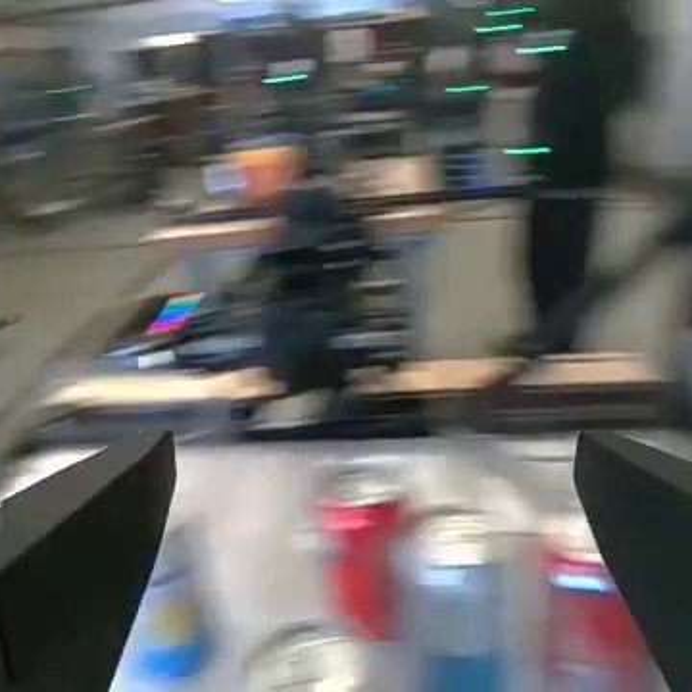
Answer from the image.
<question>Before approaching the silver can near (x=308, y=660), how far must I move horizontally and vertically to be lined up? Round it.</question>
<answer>1 in left / 7 in down</answer>
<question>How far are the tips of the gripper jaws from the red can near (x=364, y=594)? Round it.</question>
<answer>13 in</answer>
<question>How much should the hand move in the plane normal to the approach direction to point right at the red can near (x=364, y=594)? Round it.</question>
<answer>1 in right / 10 in down</answer>
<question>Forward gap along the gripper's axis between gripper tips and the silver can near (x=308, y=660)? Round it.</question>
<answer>5 in</answer>
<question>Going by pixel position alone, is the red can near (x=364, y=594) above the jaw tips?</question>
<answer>no</answer>
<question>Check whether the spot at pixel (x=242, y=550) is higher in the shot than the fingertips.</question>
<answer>no</answer>
